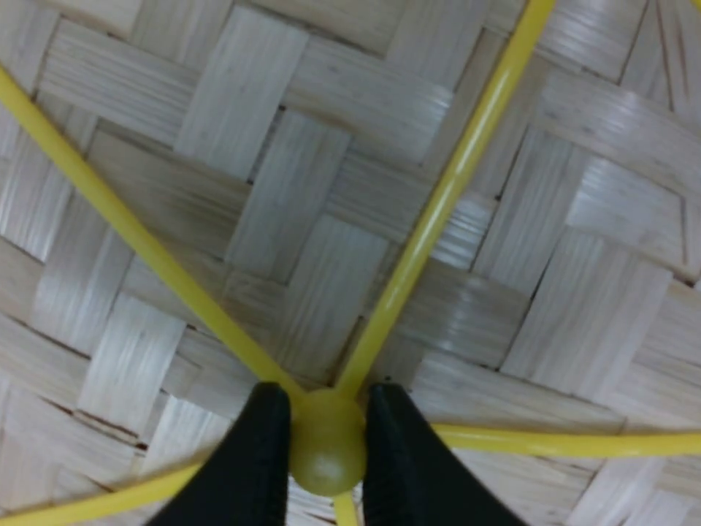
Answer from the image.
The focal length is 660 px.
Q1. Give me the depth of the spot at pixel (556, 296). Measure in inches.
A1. 4.8 in

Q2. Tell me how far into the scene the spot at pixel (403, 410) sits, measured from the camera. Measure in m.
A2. 0.103 m

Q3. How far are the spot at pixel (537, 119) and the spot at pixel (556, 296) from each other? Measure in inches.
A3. 1.3 in

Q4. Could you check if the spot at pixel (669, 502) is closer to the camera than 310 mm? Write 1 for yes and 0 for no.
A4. 1

